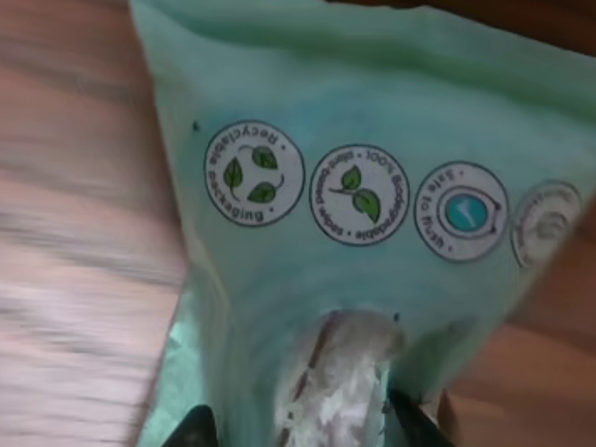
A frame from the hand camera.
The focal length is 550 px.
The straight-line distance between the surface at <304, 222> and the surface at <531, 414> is 3.4 in.
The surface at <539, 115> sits 4.0 in from the camera.
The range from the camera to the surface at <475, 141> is 3.8 in.
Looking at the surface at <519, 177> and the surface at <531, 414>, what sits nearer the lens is the surface at <519, 177>.
